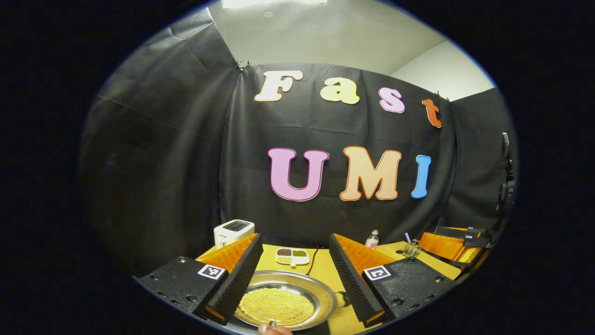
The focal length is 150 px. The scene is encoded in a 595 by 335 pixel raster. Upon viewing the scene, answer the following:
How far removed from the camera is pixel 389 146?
695 millimetres

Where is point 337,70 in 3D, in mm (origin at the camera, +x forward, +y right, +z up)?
(767, 266, 769)

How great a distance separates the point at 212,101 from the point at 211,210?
67.4 cm

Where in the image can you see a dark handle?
(345, 298)

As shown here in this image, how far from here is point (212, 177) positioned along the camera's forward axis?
2.346 ft

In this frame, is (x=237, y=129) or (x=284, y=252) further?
(x=237, y=129)

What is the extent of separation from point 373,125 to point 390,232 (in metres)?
0.720

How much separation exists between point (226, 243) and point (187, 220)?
218mm

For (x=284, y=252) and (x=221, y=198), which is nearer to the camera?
(x=284, y=252)

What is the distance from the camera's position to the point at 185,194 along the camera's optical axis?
49.7 centimetres

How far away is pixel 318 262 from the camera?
1.848 ft

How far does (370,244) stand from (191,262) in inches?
27.79

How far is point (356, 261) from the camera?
0.085 meters

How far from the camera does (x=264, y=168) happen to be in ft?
2.555

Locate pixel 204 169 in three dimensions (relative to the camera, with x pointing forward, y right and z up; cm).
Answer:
(64.7, -47.0, 1.1)

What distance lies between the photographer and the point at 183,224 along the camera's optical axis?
0.452 m

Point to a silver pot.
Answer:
(284, 303)

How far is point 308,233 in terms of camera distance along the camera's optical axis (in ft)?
2.429
